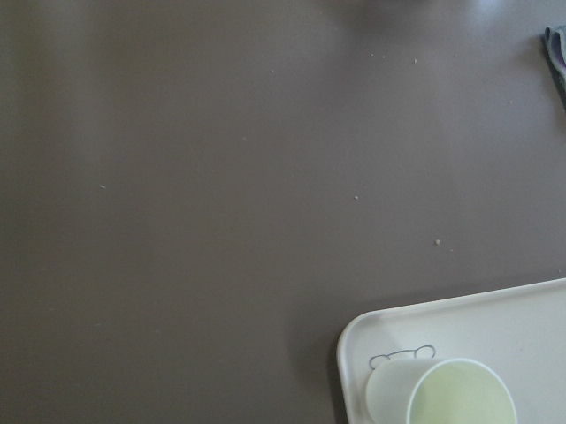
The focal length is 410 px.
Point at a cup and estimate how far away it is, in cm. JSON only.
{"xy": [401, 397], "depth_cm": 25.5}
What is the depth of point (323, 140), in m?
0.361
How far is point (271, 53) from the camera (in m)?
0.366
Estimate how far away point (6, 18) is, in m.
0.317
